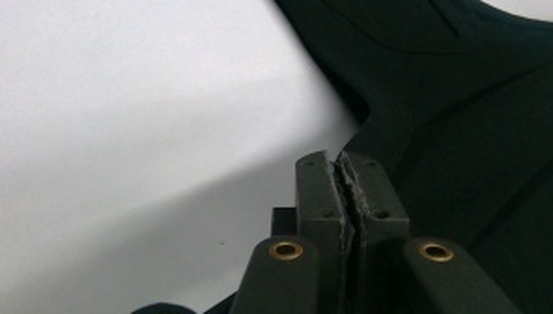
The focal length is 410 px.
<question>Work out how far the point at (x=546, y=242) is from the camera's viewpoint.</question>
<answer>It's roughly 21.9 centimeters from the lens.</answer>
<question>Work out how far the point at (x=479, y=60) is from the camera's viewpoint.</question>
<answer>It's roughly 29.3 centimeters from the lens.</answer>
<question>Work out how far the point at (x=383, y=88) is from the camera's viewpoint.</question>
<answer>It's roughly 23.8 centimeters from the lens.</answer>
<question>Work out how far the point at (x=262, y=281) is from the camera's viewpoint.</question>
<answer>It's roughly 6.6 centimeters from the lens.</answer>
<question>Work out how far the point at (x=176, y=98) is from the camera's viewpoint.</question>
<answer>It's roughly 18.2 centimeters from the lens.</answer>
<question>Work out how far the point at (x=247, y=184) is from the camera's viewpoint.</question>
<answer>It's roughly 17.1 centimeters from the lens.</answer>
